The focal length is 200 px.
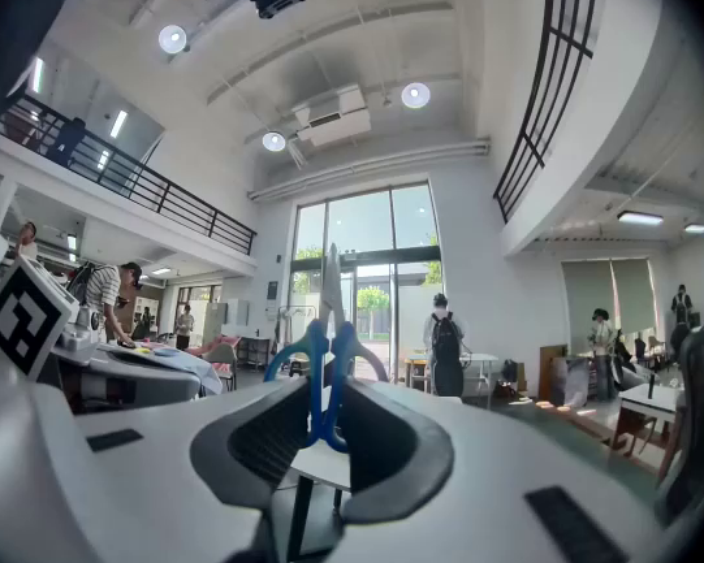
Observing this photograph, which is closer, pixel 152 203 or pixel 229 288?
pixel 152 203

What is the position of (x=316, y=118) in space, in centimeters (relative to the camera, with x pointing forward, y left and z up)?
(292.4, 56.6, 296.1)

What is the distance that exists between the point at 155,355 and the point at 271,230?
4.131 meters

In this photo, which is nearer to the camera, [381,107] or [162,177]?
[162,177]

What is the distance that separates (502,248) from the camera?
123.83 inches

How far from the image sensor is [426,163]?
12.970 feet

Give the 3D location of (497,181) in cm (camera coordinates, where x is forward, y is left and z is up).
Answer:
(332.3, -300.0, 199.6)

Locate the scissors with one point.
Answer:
[327, 369]

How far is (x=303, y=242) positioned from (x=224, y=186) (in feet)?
8.121

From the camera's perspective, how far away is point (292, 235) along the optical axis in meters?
4.680

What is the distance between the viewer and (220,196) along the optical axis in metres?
3.860

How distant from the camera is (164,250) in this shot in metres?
3.219

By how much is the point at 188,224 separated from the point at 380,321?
448.3 cm

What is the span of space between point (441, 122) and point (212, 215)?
5.900 meters

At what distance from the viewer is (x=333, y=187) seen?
4.535 meters

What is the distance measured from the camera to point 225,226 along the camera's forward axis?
4.069 metres

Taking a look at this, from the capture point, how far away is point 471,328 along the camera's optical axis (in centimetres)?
311.8
